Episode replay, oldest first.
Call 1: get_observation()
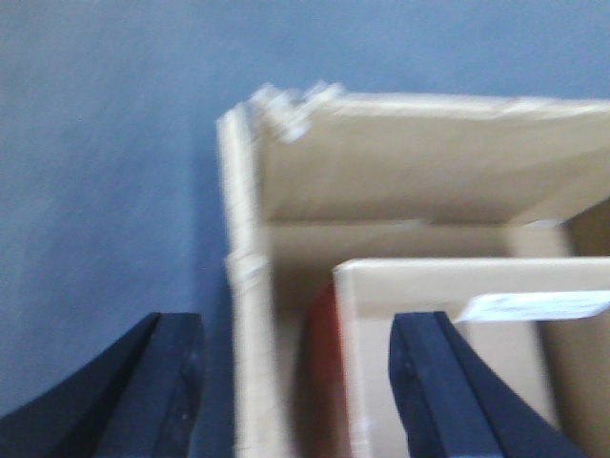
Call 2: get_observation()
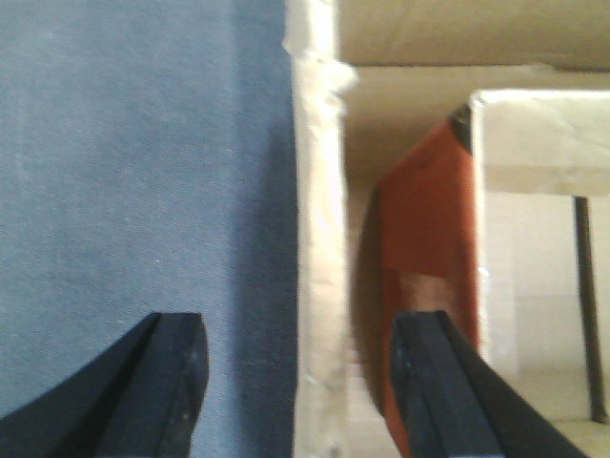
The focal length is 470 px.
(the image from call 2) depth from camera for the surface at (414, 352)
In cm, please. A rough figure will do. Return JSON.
{"result_cm": 9}
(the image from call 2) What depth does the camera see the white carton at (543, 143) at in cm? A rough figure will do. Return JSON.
{"result_cm": 17}
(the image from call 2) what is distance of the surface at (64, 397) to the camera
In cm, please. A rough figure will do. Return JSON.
{"result_cm": 7}
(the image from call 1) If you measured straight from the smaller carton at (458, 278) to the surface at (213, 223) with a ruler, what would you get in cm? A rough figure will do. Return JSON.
{"result_cm": 22}
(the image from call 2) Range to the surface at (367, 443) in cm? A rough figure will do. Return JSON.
{"result_cm": 29}
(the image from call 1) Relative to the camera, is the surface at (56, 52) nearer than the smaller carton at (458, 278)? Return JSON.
{"result": false}
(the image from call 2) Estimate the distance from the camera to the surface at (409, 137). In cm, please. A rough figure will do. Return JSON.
{"result_cm": 31}
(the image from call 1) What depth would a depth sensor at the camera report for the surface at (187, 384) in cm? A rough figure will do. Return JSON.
{"result_cm": 9}
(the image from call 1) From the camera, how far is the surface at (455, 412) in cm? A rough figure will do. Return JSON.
{"result_cm": 8}
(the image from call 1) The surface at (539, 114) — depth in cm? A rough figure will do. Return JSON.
{"result_cm": 28}
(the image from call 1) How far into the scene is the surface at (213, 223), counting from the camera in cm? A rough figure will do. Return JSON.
{"result_cm": 42}
